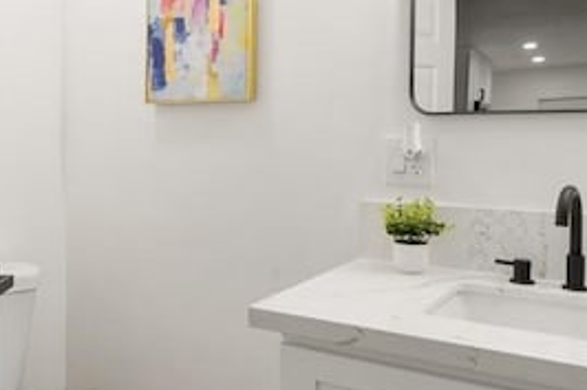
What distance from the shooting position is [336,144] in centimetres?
167

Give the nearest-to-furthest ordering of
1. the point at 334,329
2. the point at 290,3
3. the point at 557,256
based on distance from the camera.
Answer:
the point at 334,329 → the point at 557,256 → the point at 290,3

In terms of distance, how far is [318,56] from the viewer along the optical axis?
1.67 m

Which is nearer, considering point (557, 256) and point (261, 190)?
point (557, 256)

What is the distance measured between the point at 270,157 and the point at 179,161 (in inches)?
12.6

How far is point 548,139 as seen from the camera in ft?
4.74

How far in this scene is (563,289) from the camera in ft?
4.39

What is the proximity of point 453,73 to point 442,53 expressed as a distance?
0.06 meters

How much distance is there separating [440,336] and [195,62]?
1147mm

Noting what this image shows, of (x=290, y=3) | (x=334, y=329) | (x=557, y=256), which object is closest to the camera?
(x=334, y=329)

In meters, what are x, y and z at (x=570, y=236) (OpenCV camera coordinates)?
(0.57, 0.08, 1.34)

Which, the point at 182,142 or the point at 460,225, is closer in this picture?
the point at 460,225

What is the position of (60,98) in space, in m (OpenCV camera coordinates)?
(-0.82, -0.34, 2.07)

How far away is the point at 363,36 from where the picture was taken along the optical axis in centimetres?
161

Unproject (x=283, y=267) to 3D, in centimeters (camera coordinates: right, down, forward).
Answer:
(-3, 20, 176)

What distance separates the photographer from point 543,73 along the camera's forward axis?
1.43 metres

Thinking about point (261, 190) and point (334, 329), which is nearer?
point (334, 329)

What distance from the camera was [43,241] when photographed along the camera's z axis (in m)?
2.03

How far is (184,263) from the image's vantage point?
1909 millimetres

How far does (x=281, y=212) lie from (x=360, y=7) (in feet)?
1.97

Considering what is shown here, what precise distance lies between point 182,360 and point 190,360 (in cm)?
4

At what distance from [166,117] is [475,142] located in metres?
0.93

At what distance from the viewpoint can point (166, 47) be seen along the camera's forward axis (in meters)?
1.86
